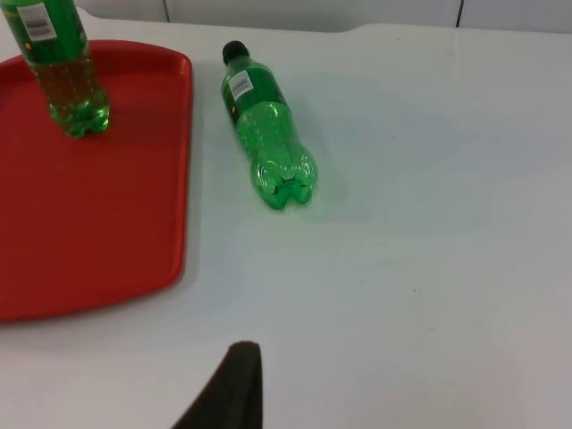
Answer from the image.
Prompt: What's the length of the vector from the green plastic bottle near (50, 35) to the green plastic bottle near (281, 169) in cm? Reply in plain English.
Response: Straight-line distance, the green plastic bottle near (50, 35) to the green plastic bottle near (281, 169): 24.4 cm.

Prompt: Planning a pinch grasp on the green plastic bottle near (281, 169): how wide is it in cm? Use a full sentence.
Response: The physical width of the green plastic bottle near (281, 169) comes out to 5.7 cm.

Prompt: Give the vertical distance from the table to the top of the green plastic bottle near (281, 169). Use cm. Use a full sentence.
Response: Measured up from the table, the highest point of the green plastic bottle near (281, 169) is at 6.2 cm.

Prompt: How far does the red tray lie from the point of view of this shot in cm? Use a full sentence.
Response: The depth of the red tray is 51.4 cm.

